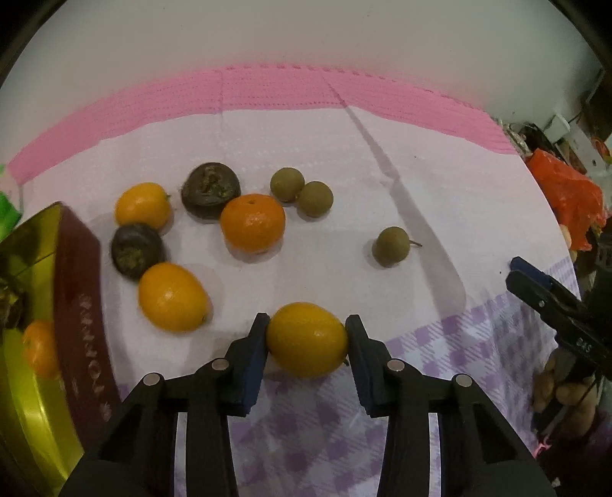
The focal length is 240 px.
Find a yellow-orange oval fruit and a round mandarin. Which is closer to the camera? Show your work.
Yellow-orange oval fruit: at (307, 339), depth: about 9.3 cm
Round mandarin: at (253, 224), depth: about 12.7 cm
Depths: 9.3 < 12.7
Closer: yellow-orange oval fruit
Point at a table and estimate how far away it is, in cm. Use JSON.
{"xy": [402, 306], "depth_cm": 15.1}
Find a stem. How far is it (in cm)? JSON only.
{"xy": [415, 243], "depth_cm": 17.1}
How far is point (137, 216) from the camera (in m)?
0.118
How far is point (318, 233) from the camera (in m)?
0.163
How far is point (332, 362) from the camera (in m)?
0.095
